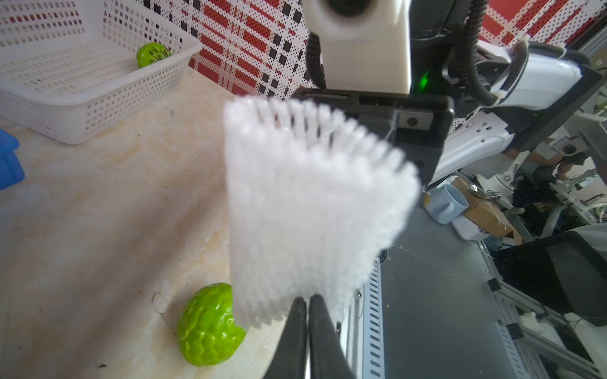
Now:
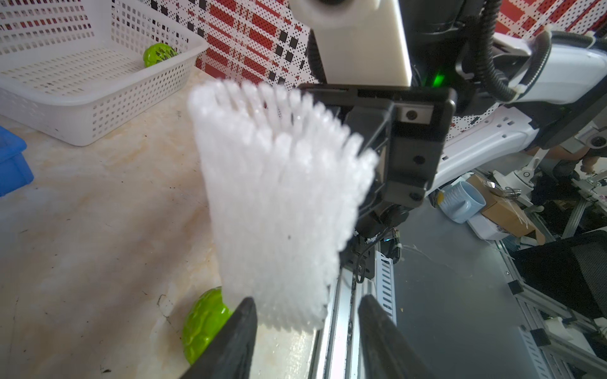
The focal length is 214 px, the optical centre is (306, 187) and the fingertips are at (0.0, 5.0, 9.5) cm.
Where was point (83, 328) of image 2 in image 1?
[78, 324]
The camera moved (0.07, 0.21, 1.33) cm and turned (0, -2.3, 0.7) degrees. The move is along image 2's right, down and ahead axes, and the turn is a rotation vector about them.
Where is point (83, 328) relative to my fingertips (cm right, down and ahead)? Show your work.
Same point in image 1: (78, 324)
Lens distortion: small
Without the rotation = (78, 324) rotated by (0, 2.3, -0.7) degrees = (97, 321)
Parallax in x = 97 - 83 = 14 px
Pixels from centre = 97 - 306 = -209 px
Depth = (focal length * move right - pixels from centre * move ahead) / parallax = (214 * 0.07 - (-209) * 1.33) / 14 = (14.98 - (-277.97)) / 14 = 292.95 / 14 = 20.9 cm
Right of the camera ≈ -21.9 cm
Down from the camera ≈ 13.0 cm
From the fingertips = (right, down, depth) - fingertips = (-21.9, 13.0, 20.9) - (0.0, 5.0, 9.5) = (-21.9, 8.0, 11.4) cm
Between the fingers? no
